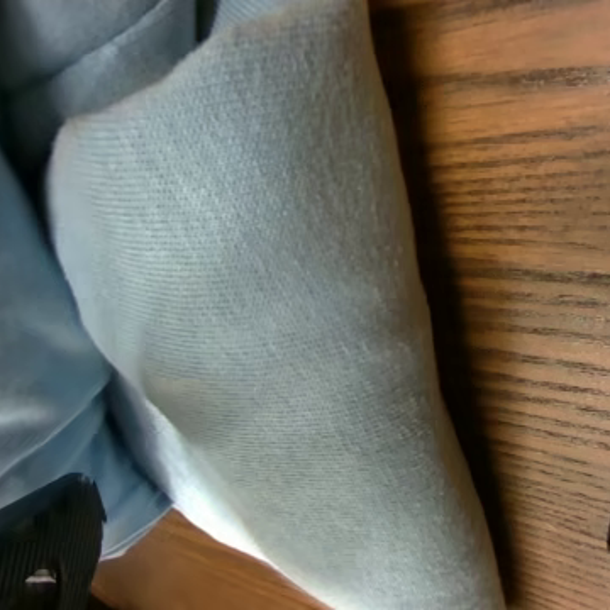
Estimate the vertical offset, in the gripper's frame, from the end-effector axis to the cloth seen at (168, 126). 0.061 m up.
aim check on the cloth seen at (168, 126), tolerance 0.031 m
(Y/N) N.
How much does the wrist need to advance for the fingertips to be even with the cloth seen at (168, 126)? 0.011 m.
